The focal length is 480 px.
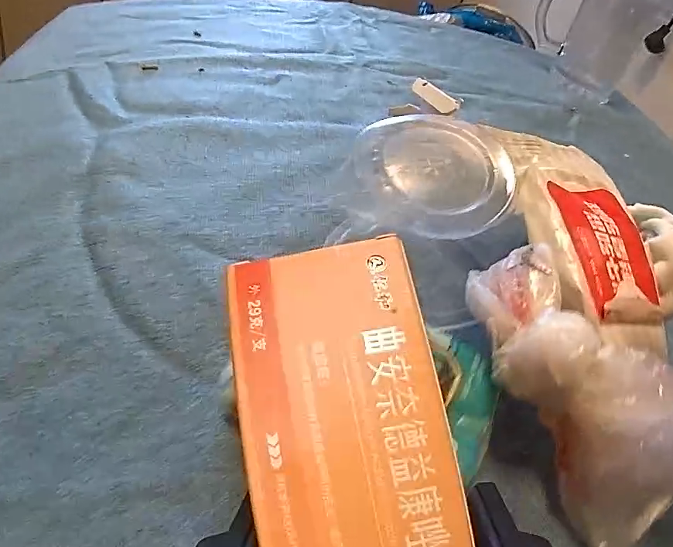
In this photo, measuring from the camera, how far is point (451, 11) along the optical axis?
85.5 centimetres

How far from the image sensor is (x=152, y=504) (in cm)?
11.3

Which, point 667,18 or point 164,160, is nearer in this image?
point 164,160

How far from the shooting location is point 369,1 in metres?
1.28

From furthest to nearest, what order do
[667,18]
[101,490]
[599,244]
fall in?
[667,18] > [599,244] > [101,490]

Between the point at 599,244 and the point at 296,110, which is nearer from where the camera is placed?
the point at 599,244

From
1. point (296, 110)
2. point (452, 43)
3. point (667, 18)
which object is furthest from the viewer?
point (667, 18)

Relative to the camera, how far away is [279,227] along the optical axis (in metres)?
0.20

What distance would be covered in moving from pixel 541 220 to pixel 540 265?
1.14 inches

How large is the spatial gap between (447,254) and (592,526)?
0.12 metres

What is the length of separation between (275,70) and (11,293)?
238 mm

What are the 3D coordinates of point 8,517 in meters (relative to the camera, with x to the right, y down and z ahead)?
(-0.097, 0.063, 0.099)

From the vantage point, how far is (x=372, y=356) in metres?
0.11

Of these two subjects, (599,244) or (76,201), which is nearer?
(599,244)

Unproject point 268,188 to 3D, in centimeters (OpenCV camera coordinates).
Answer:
(-3.2, -4.0, 21.7)

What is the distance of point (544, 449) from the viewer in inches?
5.69

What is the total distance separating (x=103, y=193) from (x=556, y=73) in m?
0.51

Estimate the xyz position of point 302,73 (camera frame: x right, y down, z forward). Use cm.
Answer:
(-2.7, -14.7, 32.4)

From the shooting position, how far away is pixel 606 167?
0.33 metres

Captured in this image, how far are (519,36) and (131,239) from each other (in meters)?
0.93

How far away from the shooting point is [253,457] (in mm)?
92

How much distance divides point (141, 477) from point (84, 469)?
0.02 metres

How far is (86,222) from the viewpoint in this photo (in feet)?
0.60
